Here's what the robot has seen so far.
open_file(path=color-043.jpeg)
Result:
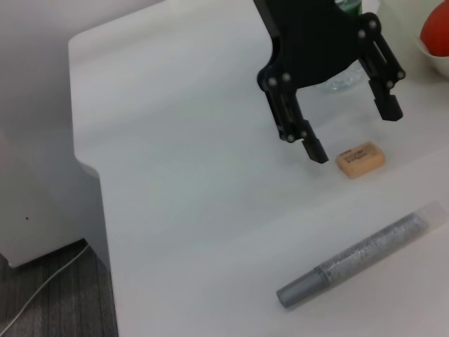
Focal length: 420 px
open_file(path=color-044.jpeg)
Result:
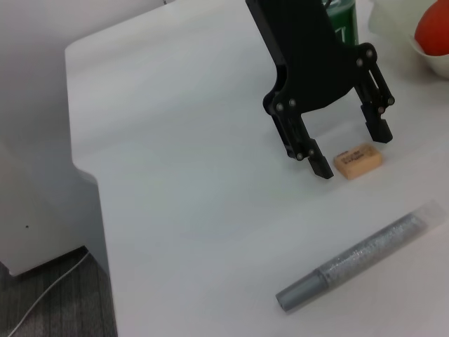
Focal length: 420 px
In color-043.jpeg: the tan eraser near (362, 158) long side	3.5 cm.
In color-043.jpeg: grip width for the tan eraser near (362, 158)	2.4 cm.
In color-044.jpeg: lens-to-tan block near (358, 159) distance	34.4 cm.
